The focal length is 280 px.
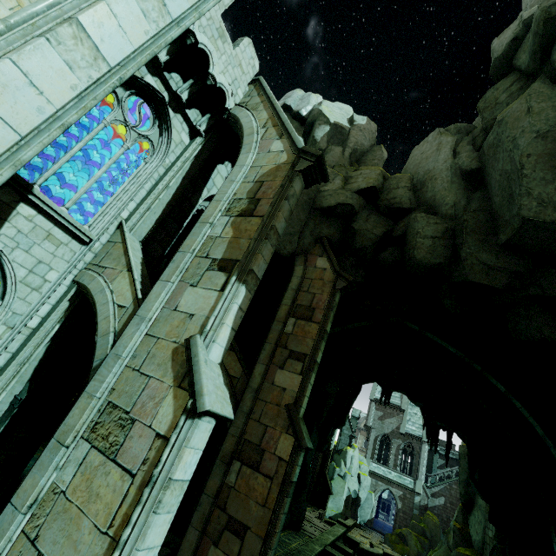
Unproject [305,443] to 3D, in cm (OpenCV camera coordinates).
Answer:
(86, 518, 870)

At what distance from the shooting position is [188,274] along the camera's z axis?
634 cm

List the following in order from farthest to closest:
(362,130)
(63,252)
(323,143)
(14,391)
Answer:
1. (362,130)
2. (323,143)
3. (63,252)
4. (14,391)

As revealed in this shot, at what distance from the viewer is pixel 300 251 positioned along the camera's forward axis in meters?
13.2

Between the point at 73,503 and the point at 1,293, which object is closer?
the point at 73,503

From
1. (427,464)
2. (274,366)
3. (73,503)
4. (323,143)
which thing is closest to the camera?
(73,503)

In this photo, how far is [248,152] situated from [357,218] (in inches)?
273

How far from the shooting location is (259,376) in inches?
414

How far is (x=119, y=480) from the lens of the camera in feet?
13.8

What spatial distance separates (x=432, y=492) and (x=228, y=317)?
48.3 m

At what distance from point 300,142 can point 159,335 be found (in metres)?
6.14

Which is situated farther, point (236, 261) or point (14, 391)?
point (14, 391)

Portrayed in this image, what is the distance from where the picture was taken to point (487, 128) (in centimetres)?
1087

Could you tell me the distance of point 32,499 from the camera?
14.6 feet

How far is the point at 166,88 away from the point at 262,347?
33.3 feet

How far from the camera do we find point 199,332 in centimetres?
528

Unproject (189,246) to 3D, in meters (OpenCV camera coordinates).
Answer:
(-2.16, -0.78, 6.80)

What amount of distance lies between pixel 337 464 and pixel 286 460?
114 feet

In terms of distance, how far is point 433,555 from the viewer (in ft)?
82.3

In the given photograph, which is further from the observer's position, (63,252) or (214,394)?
(63,252)

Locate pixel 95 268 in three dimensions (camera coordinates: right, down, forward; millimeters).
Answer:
(-5229, -261, 7949)

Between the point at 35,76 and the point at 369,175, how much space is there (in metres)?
14.2

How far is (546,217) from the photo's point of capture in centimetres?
752
